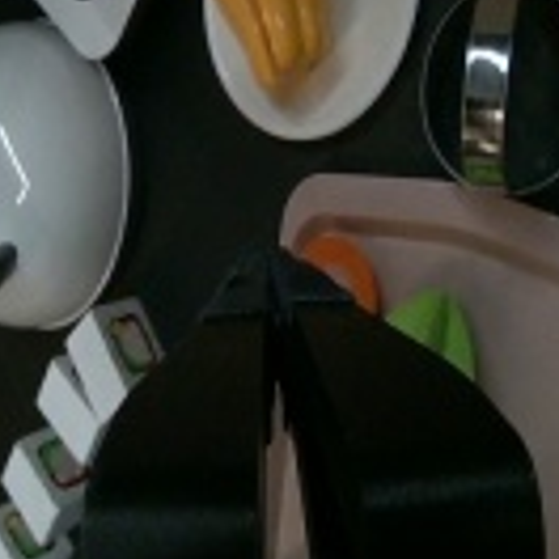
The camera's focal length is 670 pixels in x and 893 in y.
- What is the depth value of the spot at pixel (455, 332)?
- roughly 274 millimeters
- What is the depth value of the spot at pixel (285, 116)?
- roughly 311 millimeters
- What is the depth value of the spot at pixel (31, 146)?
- roughly 332 millimeters
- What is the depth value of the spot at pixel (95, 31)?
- roughly 337 millimeters
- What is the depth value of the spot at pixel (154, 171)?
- roughly 361 millimeters
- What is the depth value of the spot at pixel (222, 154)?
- roughly 340 millimeters
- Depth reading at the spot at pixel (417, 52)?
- roughly 289 millimeters
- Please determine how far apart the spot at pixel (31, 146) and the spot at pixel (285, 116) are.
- roughly 132 millimeters
